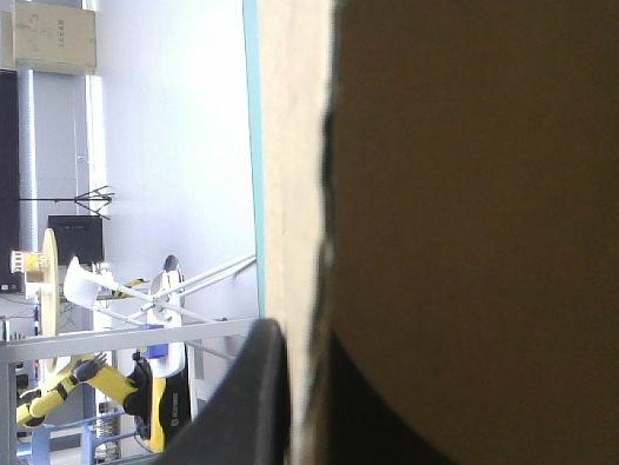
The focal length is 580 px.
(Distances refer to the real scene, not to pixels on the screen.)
Between the spot at 92,141 and the spot at 145,57, the distance is 0.8 metres.
Of the spot at 107,216 and the spot at 145,57, nearest the camera position is the spot at 145,57.
Measured in 3D, the distance from the spot at 107,216 to the spot at 225,223 is 1.7 metres.
The spot at 92,141 has a depth from the camera of 3.7 metres.
The spot at 146,47 and the spot at 413,447 are 3.3 metres apart.
